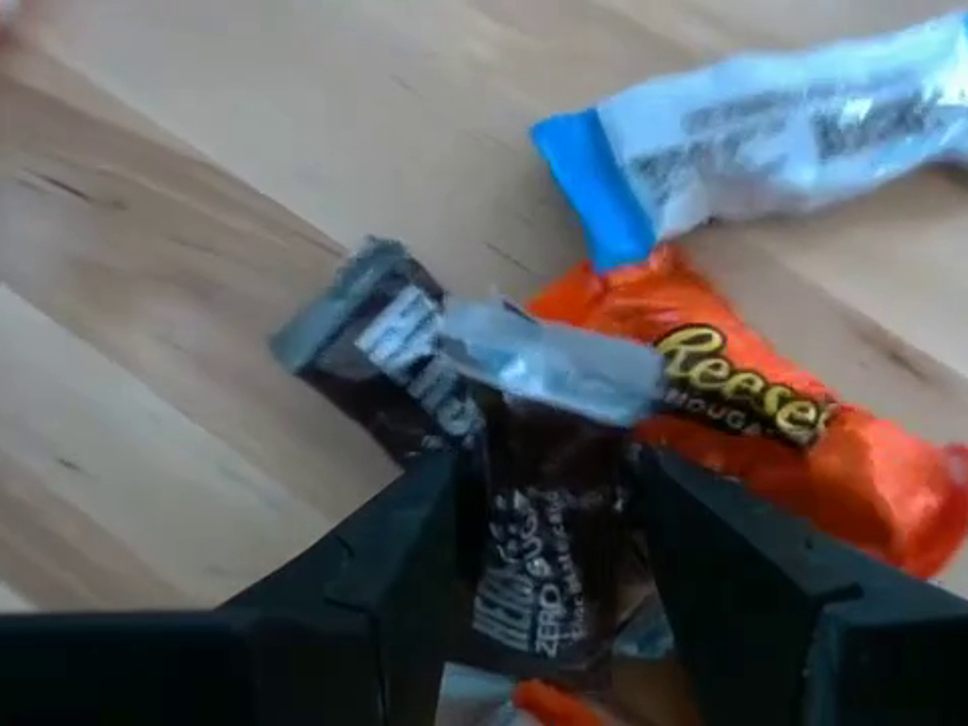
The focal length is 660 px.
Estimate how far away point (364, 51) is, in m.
0.138
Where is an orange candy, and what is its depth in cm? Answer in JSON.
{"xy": [757, 422], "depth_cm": 10.0}
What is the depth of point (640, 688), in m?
0.114
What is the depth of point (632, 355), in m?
0.098
